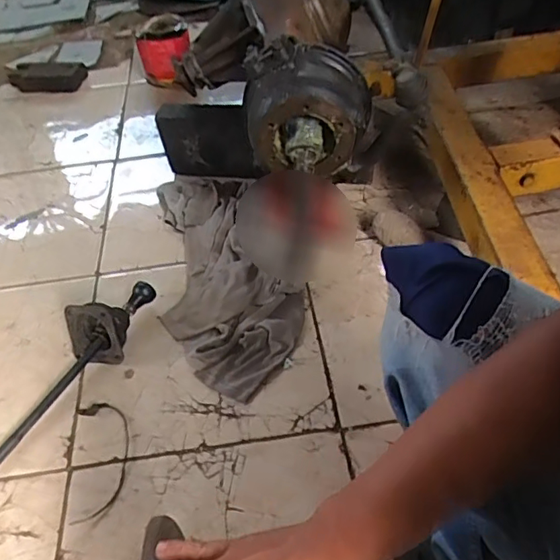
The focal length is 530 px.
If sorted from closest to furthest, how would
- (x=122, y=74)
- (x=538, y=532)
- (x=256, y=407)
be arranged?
(x=538, y=532)
(x=256, y=407)
(x=122, y=74)

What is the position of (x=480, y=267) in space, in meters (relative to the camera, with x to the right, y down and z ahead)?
(0.162, -0.010, 0.432)

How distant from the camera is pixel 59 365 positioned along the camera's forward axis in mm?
894

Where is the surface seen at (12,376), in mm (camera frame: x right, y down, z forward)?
(-441, 160, 877)

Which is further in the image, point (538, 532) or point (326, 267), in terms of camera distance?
point (326, 267)

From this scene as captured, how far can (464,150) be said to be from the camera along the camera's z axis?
90.0 cm

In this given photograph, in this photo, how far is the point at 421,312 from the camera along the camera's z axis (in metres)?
0.426

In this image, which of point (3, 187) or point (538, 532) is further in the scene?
point (3, 187)

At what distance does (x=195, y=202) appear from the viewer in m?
1.112

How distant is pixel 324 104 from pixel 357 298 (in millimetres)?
367

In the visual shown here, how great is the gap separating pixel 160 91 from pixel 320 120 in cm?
89.2

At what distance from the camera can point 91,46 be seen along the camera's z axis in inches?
63.60

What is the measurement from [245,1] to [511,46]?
505 millimetres

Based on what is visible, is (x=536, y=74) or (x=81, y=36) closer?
(x=536, y=74)

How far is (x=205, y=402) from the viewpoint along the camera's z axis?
0.839 m

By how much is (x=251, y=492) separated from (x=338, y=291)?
386 millimetres

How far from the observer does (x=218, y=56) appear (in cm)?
103.5

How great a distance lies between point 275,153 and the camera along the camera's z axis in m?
0.789

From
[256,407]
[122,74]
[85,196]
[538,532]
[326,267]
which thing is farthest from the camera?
[122,74]

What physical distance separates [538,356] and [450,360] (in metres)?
0.089

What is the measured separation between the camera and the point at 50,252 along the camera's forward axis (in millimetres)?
1080

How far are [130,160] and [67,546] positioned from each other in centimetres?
87.5

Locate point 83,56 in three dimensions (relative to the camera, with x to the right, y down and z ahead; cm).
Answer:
(-58.6, -66.6, 159.1)
